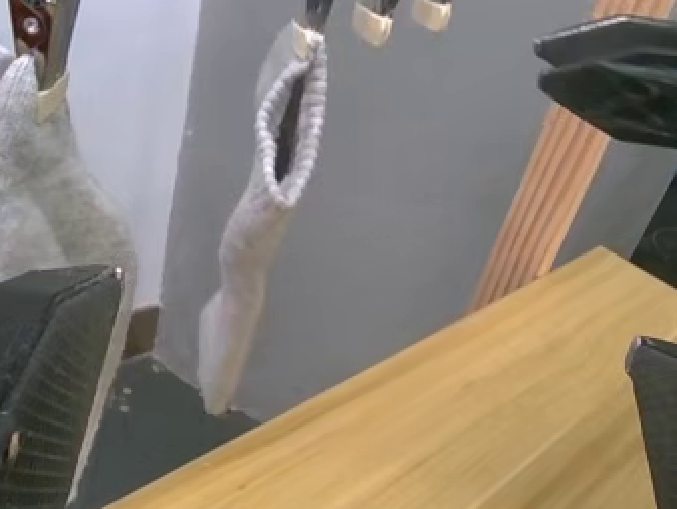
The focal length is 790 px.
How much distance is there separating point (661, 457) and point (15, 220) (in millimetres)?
202

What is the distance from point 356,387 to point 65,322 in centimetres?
37.1

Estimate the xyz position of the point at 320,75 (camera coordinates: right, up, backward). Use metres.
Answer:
(-0.007, 0.062, -0.286)

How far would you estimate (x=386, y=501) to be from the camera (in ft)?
1.218

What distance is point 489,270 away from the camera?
66.7 cm

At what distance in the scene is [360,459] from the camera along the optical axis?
392 mm

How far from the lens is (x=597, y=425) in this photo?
1.493 ft

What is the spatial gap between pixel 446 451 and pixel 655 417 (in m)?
0.321

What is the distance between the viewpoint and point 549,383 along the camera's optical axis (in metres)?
0.481

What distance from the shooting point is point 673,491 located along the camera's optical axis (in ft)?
0.305

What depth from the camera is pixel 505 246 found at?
648mm

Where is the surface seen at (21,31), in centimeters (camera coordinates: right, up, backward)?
(-8.9, 6.2, -22.5)

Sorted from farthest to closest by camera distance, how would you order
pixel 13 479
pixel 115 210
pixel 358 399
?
pixel 358 399
pixel 115 210
pixel 13 479

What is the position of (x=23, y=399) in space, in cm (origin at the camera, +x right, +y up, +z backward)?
(-2.7, -1.2, -6.8)

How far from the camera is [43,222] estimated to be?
9.83 inches

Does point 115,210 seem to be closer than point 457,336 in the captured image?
Yes

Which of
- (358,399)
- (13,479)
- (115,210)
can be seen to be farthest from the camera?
(358,399)

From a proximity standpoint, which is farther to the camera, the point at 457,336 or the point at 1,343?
the point at 457,336

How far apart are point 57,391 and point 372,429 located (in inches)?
13.77

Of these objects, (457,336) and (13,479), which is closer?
(13,479)

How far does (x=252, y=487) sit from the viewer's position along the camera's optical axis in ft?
1.192

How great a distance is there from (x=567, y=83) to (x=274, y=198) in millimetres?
110
